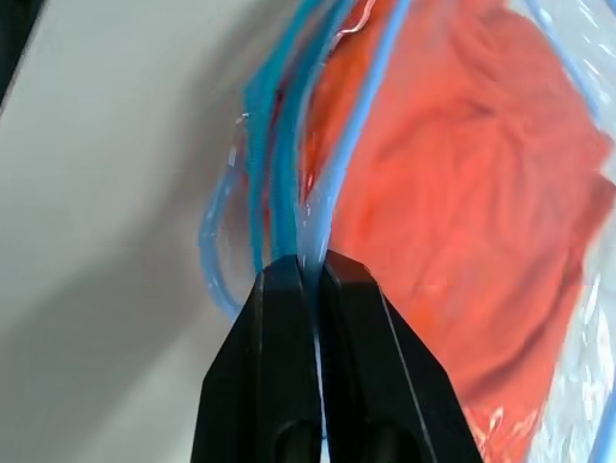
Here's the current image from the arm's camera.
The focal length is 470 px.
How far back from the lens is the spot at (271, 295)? The spot at (271, 295) sits about 74 millimetres away.
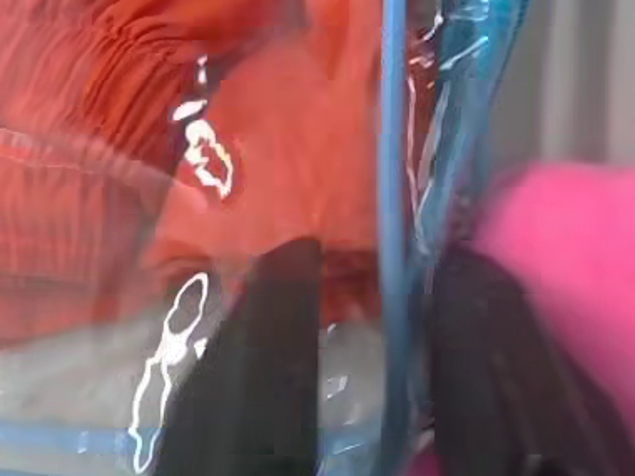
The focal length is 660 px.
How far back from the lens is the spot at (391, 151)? The spot at (391, 151) sits about 97 millimetres away.
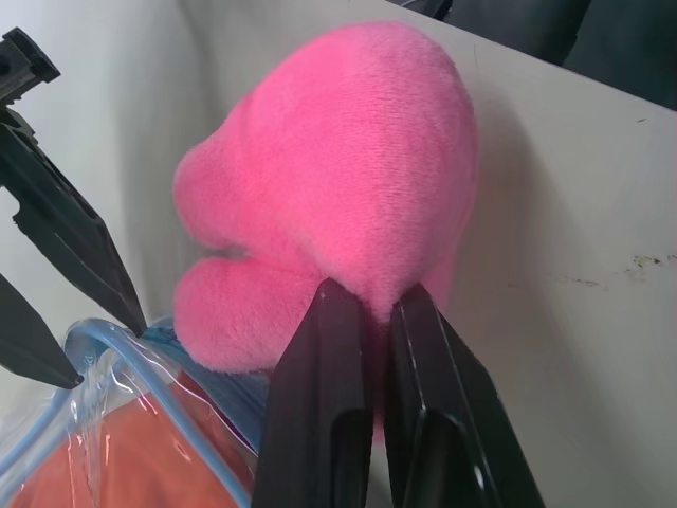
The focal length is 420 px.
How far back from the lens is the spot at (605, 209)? The spot at (605, 209) sits about 119 millimetres away.
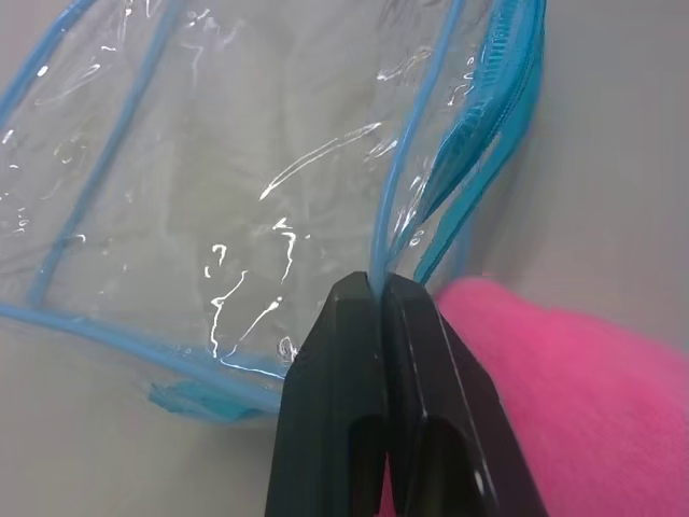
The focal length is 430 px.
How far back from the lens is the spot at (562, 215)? The spot at (562, 215) sits about 136 millimetres away.
